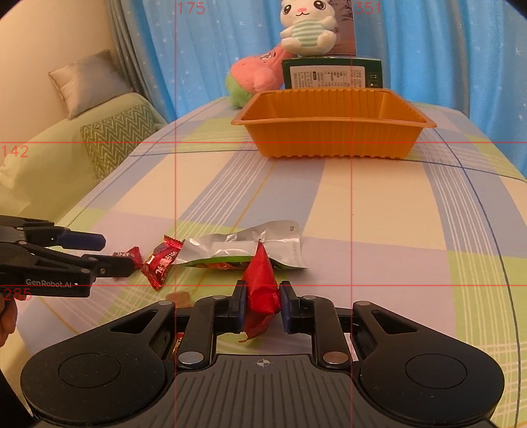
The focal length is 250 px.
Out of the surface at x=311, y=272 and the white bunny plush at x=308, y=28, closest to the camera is the surface at x=311, y=272.
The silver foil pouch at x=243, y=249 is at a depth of 20.3 cm.
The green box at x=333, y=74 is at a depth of 41.0 cm.
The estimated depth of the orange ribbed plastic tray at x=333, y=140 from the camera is 30.4 cm.
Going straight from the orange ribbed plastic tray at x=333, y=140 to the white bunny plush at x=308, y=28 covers 30.8 cm.
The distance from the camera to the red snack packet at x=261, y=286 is 12.8 cm.
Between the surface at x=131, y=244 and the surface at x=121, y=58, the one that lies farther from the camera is the surface at x=121, y=58.
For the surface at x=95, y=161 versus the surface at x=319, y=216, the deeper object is the surface at x=95, y=161.
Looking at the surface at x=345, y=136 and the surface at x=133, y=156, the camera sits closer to the surface at x=345, y=136.
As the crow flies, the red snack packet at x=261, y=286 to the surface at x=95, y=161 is 131.9 cm.
